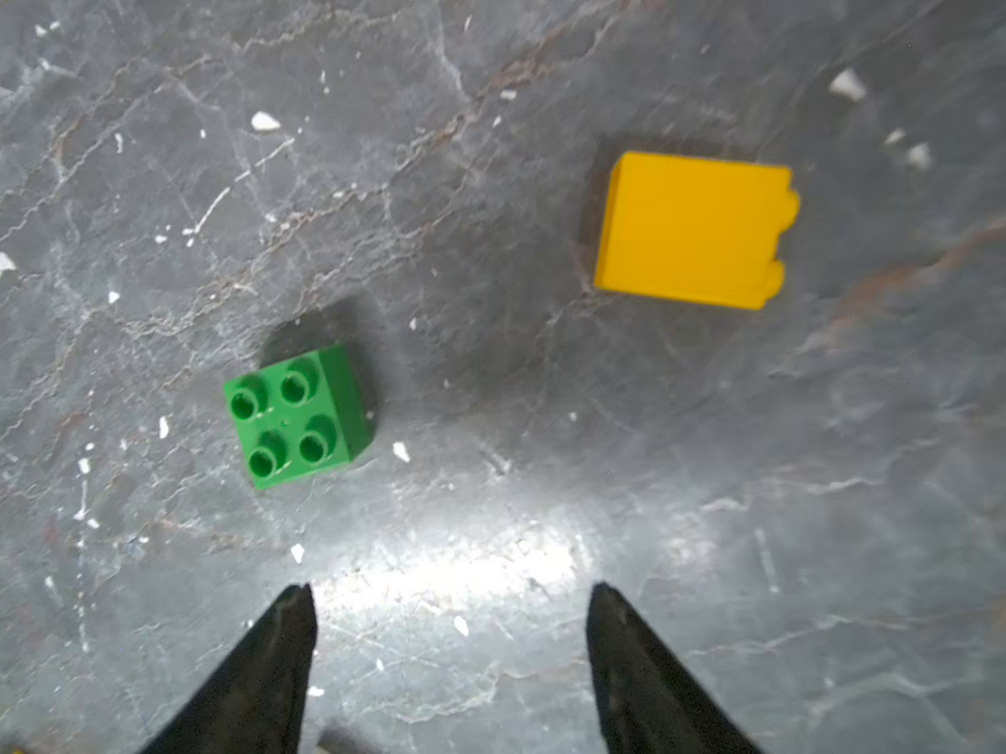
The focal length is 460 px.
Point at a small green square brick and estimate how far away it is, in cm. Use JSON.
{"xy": [296, 417], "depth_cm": 12.7}
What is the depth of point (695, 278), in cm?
11.4
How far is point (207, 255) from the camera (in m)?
0.151
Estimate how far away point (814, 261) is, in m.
0.122
